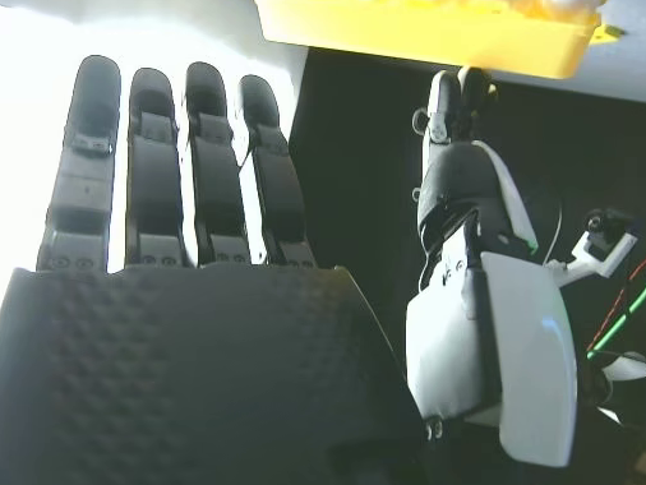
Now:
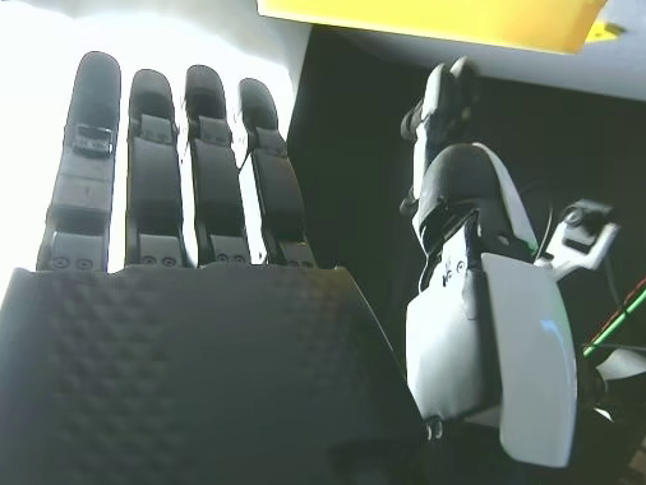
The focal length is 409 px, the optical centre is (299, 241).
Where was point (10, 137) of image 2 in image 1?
[14, 141]
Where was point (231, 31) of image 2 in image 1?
[233, 35]
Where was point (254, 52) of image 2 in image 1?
[256, 56]
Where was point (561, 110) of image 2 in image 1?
[562, 112]
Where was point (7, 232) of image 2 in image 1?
[10, 236]
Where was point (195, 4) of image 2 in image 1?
[197, 9]
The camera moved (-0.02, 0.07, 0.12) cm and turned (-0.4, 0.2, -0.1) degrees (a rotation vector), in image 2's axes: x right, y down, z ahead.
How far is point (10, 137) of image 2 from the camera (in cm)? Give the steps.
Same point in image 1: (14, 141)
Lens distortion: too large to triangulate
Depth by eye ≈ 35.9 cm
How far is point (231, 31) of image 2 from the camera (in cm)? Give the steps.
Same point in image 1: (233, 35)
Lens distortion: small
Corrected for the turn = (233, 35) rotated by (0.4, -0.2, 0.1) degrees = (232, 31)
Parallax in x = 232 - 231 = 1 px, too small to triangulate
Depth by eye ≈ 52.1 cm
